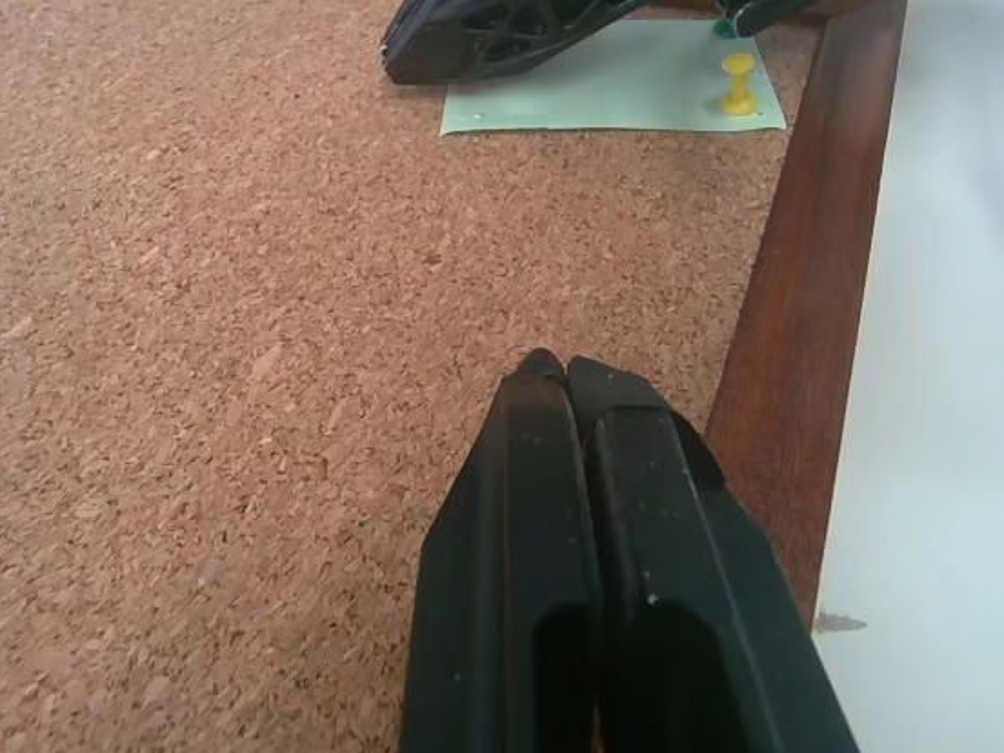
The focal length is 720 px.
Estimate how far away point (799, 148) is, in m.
0.144
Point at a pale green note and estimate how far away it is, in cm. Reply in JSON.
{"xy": [642, 71], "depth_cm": 16.9}
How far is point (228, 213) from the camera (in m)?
0.144
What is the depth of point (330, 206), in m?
0.143
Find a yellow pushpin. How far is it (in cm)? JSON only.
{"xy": [741, 102], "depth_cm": 15.6}
